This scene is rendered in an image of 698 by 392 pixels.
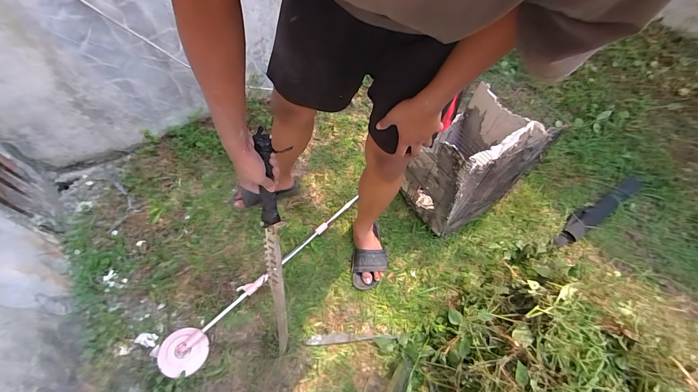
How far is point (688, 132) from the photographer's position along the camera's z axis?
4.222ft

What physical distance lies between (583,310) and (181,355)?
103.2cm

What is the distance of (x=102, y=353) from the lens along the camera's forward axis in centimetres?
84.5

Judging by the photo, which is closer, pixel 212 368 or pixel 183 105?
pixel 212 368

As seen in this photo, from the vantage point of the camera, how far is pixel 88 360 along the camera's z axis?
2.698ft

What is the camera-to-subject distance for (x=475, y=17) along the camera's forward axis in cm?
29.9

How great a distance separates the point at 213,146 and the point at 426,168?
0.823m

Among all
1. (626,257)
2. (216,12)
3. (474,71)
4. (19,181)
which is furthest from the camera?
(626,257)

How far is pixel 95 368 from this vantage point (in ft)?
2.732

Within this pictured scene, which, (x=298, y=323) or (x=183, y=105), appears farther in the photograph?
(x=183, y=105)

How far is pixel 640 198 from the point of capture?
1.180 m

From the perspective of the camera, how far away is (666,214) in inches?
45.02

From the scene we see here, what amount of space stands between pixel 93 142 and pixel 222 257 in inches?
25.24

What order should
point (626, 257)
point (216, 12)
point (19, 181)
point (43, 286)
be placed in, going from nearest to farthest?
point (216, 12)
point (43, 286)
point (19, 181)
point (626, 257)

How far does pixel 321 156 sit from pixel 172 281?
0.723 metres

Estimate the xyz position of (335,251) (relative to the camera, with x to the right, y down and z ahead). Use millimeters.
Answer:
(-49, 199, 1099)

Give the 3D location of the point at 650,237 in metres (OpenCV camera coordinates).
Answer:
(1.083, 0.150, 1.097)

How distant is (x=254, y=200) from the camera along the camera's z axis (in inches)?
45.54

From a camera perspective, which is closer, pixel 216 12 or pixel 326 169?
pixel 216 12

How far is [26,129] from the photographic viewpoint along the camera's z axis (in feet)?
3.293

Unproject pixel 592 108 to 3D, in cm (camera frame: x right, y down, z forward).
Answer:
(109.6, -39.6, 137.5)

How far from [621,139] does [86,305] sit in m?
2.048

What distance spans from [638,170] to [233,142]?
157.3 cm
